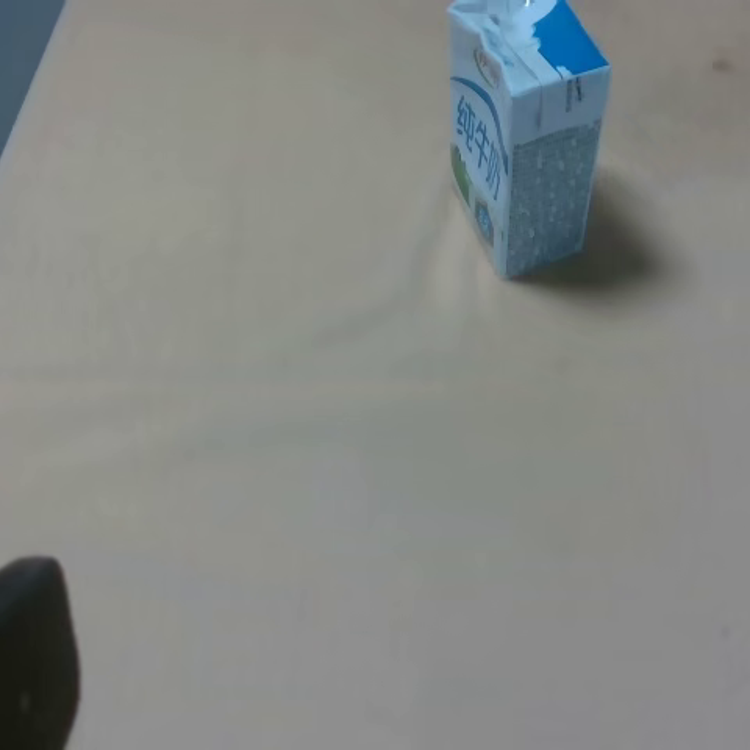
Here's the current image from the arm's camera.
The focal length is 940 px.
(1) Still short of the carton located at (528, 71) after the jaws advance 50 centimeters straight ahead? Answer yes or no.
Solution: no
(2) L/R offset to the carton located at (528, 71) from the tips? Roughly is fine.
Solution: right: 0.04 meters
